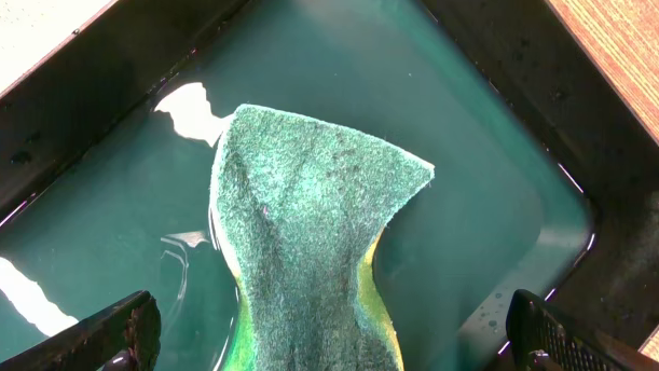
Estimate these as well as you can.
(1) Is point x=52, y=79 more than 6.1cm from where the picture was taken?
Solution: Yes.
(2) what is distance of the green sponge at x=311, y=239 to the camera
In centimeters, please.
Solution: 10.9cm.
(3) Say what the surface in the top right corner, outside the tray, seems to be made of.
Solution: Wood or wood-effect material
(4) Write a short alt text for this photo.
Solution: A green and yellow sponge or cloth sits in a dark tray of greenish liquid.
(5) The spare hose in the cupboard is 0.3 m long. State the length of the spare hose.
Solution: 0.3 m
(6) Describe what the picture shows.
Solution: Seen from above, a fuzzy green piece with yellow edges lies in a black tray holding shiny, dark green liquid, with dark gripper tips at the lower left and right.
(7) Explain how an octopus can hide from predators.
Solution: An octopus can change the colour and texture of its skin to blend in with its surroundings.
